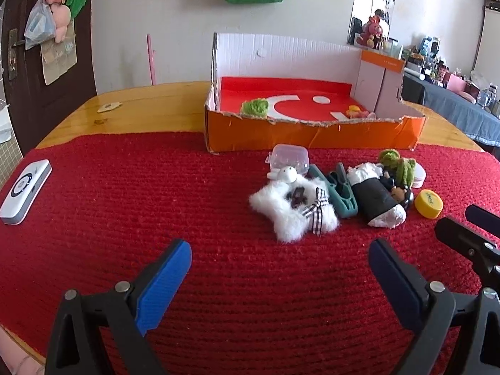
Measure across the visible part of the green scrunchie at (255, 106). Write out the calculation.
Physical size ≈ 3.2 cm
Edge pixels: (241, 106), (267, 108)
Size in the image = sqrt((267 - 241)^2 + (108 - 106)^2) = 26 px
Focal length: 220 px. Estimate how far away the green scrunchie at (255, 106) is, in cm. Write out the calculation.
Distance from the camera = focal length * physical size / size in the image = 220 * 3.2 / 26 = 27.1 cm
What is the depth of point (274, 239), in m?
0.143
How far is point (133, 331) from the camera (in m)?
0.042
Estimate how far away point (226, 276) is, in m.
0.118
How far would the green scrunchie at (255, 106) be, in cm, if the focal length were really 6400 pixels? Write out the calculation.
Distance from the camera = focal length * physical size / size in the image = 6400 * 3.2 / 26 = 787.7 cm
